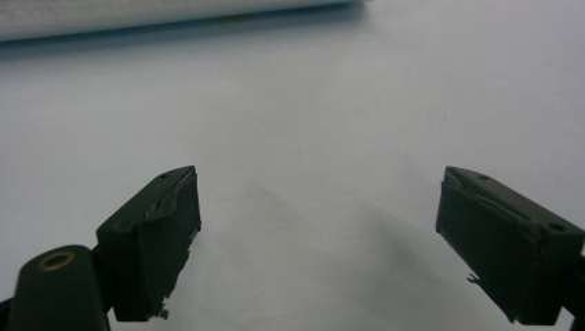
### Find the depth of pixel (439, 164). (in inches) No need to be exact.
5 inches

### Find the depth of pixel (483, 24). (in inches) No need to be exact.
7 inches

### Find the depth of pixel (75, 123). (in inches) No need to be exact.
5 inches

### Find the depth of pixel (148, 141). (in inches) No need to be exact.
5 inches

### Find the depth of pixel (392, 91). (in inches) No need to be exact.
6 inches

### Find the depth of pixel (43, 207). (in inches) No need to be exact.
4 inches

